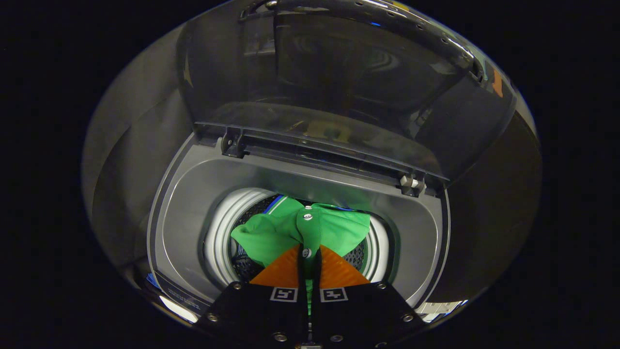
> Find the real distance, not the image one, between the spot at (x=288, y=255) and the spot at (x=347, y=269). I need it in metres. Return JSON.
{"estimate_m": 0.050}
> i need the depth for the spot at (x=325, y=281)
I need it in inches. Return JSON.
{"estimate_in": 3.2}
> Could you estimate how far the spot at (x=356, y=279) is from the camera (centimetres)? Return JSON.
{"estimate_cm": 8.1}
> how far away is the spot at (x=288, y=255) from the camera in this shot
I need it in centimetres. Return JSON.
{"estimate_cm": 11.8}
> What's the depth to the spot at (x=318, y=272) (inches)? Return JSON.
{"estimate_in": 3.7}
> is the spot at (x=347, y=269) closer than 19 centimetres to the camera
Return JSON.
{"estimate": true}
